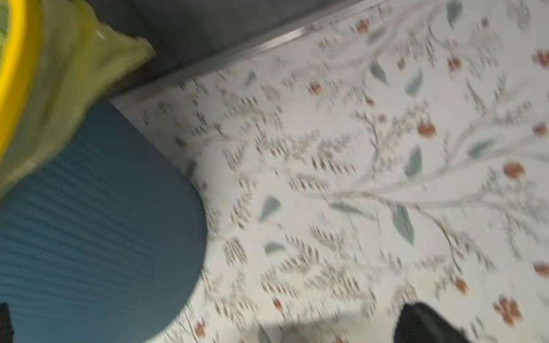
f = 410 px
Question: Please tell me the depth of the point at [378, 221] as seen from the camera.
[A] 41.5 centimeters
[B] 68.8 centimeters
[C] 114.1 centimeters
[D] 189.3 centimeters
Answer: [A]

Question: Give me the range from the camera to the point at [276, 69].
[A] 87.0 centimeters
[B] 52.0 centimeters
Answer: [B]

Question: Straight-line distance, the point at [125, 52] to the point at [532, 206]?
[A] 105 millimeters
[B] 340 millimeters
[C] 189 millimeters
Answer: [B]

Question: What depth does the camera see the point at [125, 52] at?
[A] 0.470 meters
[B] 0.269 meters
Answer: [B]

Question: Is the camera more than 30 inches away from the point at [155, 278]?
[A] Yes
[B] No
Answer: [B]

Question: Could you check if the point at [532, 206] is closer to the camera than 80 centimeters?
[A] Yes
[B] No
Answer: [A]

